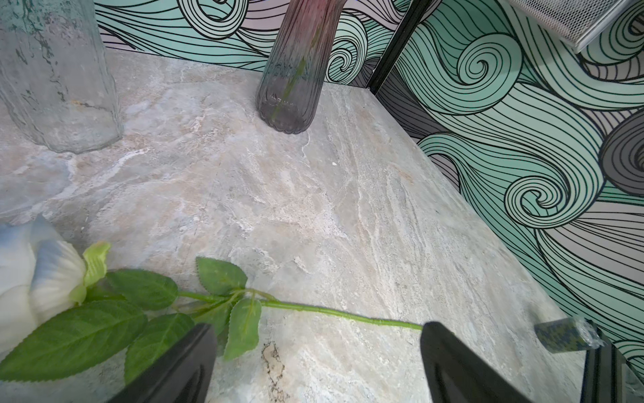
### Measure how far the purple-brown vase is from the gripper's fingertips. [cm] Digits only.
33.2

